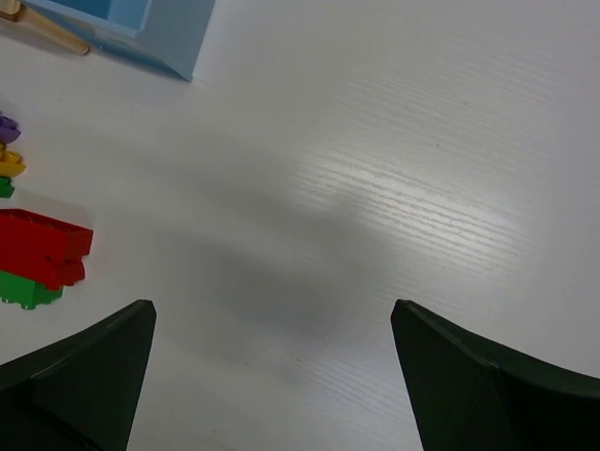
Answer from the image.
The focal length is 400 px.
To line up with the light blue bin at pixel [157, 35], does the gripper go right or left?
Left
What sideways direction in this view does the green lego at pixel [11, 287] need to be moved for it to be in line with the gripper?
Right
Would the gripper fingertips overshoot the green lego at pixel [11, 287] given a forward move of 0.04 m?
No
